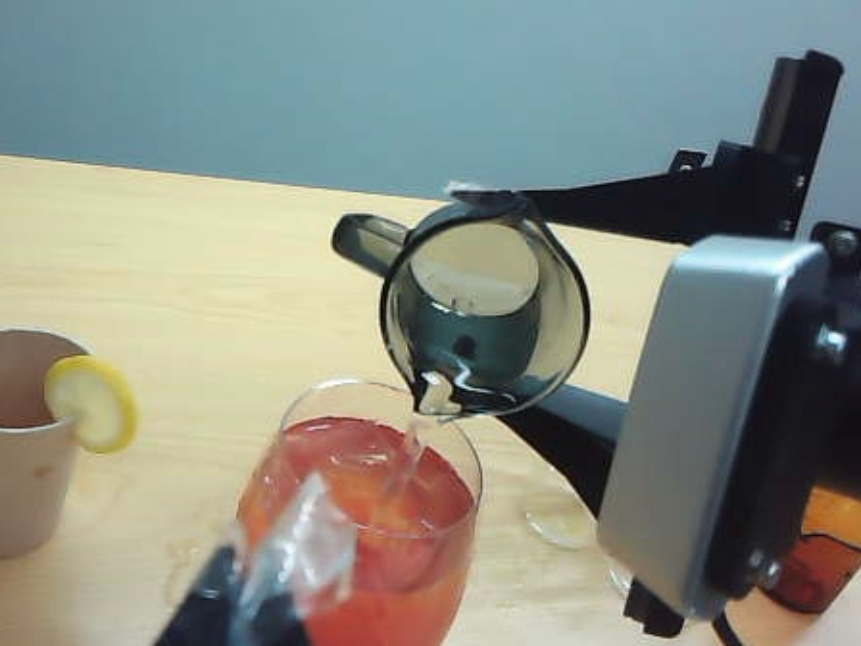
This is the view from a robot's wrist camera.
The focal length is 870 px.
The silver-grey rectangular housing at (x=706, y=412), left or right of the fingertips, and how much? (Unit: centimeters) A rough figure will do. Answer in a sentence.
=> The side offset from the fingertips to the silver-grey rectangular housing at (x=706, y=412) works out to 8 cm to the right.
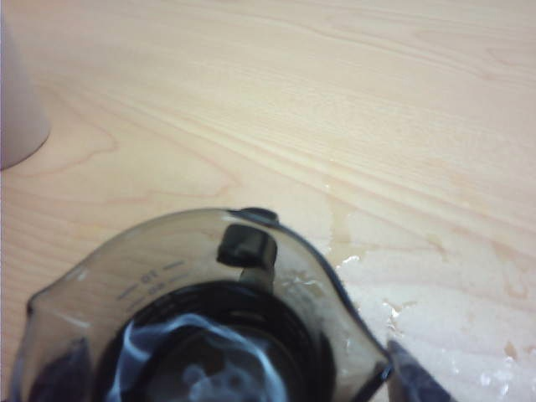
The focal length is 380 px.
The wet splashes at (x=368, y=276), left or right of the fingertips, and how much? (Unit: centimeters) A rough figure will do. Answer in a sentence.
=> The side offset from the fingertips to the wet splashes at (x=368, y=276) works out to 4 cm to the right.
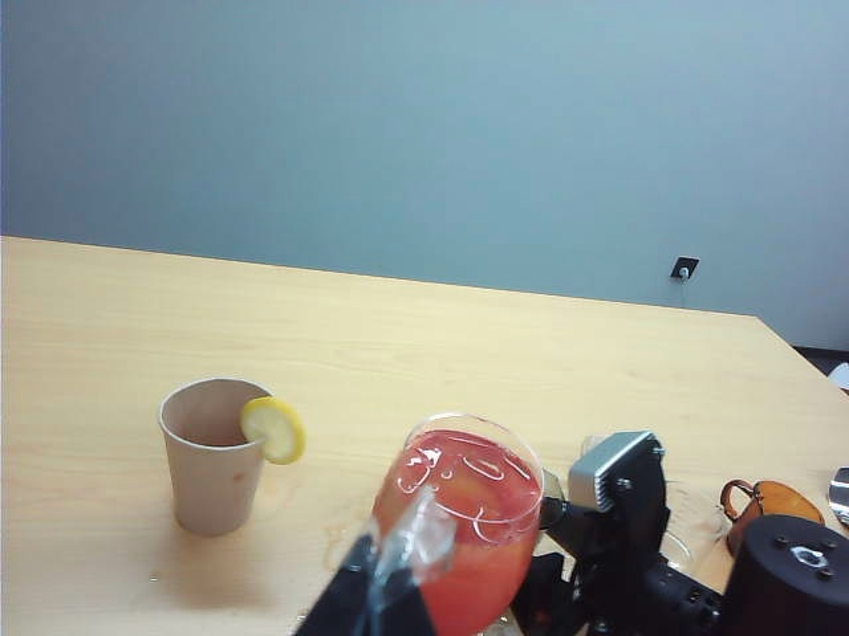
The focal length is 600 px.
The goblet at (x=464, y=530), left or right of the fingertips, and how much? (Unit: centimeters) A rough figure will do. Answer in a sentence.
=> The side offset from the fingertips to the goblet at (x=464, y=530) works out to 2 cm to the right.
